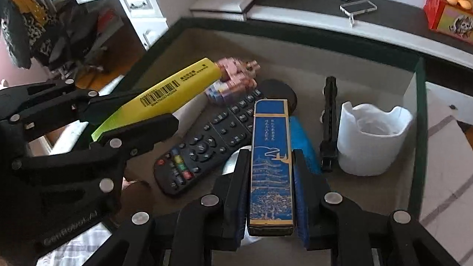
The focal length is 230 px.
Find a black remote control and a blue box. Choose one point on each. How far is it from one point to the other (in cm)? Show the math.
Black remote control: at (214, 142), depth ≈ 18.9 cm
Blue box: at (272, 164), depth ≈ 10.1 cm
Difference across the image ≈ 4.8 cm
Depth difference = 18.9 − 10.1 = 8.8 cm
Straight-line distance = √(difference across the image² + depth difference²) = √(4.8² + 8.8²) = 10.0 cm
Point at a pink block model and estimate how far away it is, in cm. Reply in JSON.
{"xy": [233, 75], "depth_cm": 22.5}
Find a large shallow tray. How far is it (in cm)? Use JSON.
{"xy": [419, 105], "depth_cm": 15.7}
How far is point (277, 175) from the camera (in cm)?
9.7
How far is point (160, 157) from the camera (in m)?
0.189
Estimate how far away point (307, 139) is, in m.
0.182
